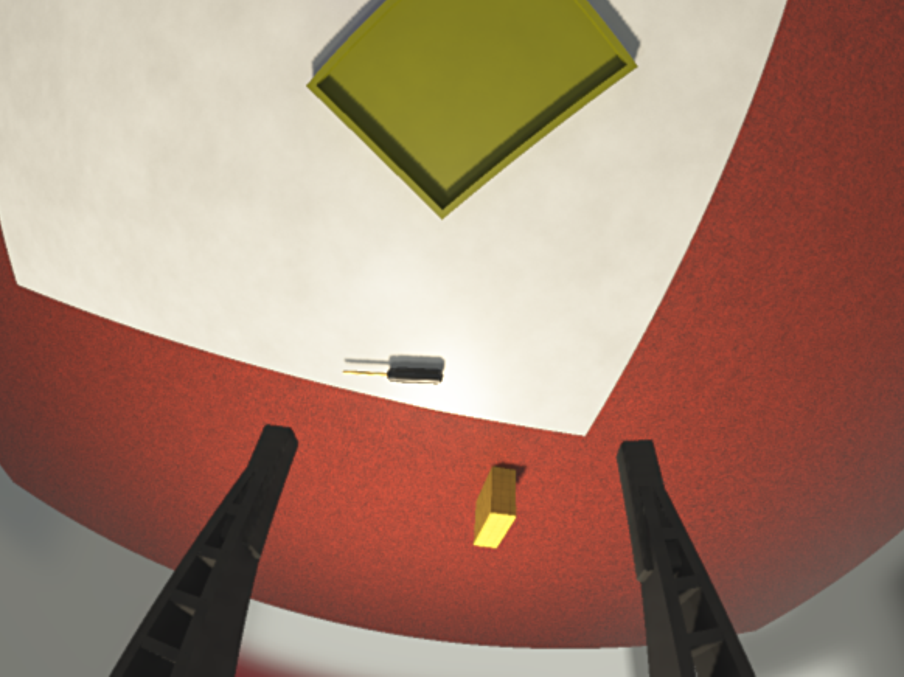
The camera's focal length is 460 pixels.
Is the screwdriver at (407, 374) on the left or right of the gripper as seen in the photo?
left
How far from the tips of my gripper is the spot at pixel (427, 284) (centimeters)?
about 32.0 cm
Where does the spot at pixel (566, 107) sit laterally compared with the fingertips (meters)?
0.058 m right
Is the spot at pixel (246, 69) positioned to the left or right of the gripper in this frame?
left
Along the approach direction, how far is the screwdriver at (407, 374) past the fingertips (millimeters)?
about 265 mm
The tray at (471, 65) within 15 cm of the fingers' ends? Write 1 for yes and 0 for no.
0
